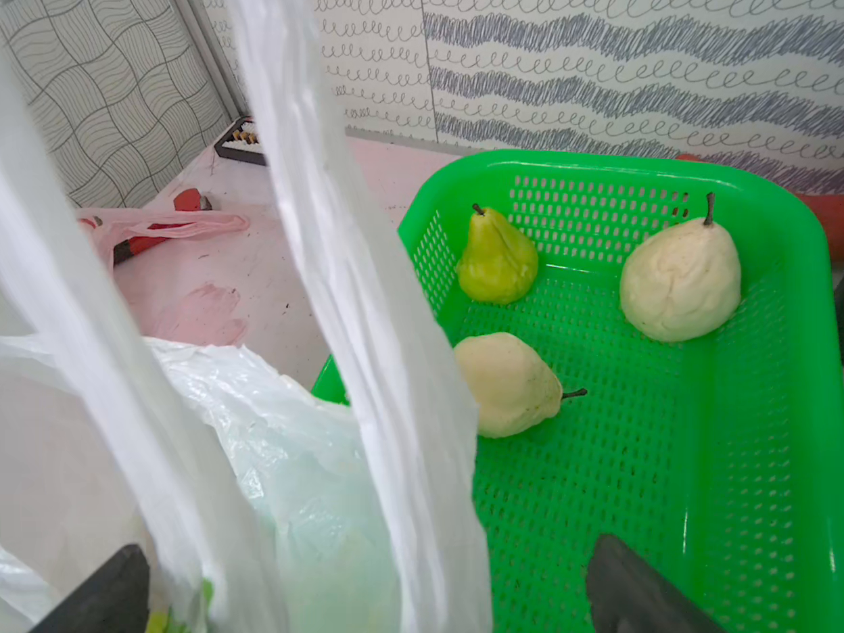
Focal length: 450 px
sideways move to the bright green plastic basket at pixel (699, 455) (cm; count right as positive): +22.1
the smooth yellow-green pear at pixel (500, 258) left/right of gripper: right
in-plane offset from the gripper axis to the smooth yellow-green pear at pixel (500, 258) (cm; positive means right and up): +11.1, -4.5
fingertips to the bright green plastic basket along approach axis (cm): 16.7
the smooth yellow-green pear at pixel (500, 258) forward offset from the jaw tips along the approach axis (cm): 28.8
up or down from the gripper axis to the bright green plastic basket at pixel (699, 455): down
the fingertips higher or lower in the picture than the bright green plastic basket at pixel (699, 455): lower
